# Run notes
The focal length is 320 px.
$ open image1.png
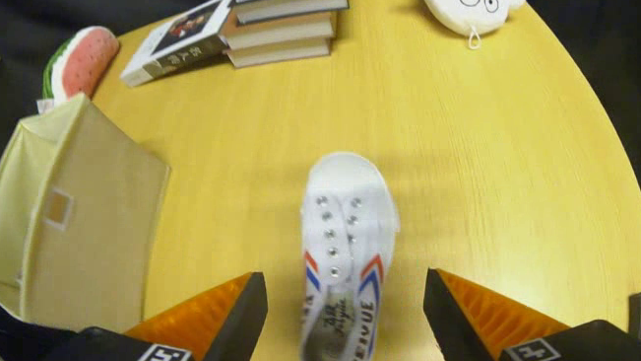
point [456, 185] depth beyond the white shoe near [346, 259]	50 mm
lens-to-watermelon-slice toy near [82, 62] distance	527 mm
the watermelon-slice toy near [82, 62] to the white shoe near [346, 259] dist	717 mm
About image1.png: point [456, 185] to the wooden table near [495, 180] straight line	42 mm
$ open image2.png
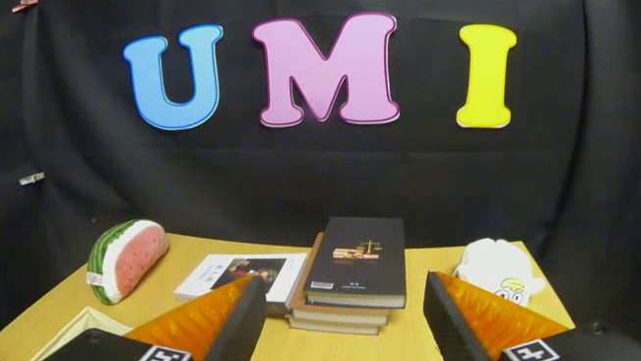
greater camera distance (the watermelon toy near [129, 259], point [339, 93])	point [339, 93]
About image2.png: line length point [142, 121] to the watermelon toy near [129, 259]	479 mm
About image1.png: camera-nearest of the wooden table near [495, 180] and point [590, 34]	the wooden table near [495, 180]
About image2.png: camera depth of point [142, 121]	861 mm
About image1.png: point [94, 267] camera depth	266 mm
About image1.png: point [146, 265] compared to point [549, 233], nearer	point [549, 233]
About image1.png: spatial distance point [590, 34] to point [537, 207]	762 mm
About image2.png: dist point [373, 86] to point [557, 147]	582 mm
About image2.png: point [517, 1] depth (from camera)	605 mm
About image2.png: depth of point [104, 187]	949 mm
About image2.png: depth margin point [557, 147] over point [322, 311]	252 mm
